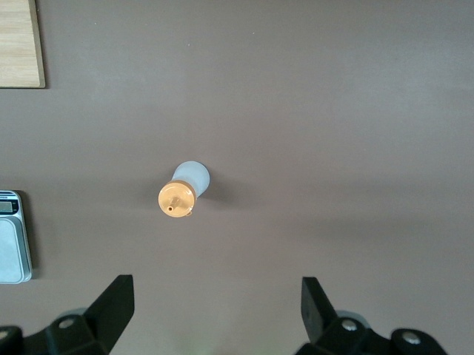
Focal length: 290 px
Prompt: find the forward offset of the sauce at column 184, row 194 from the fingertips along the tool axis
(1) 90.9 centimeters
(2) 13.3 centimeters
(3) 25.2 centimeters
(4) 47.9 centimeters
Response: 3

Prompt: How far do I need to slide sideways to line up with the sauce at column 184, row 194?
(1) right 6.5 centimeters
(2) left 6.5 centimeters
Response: 2

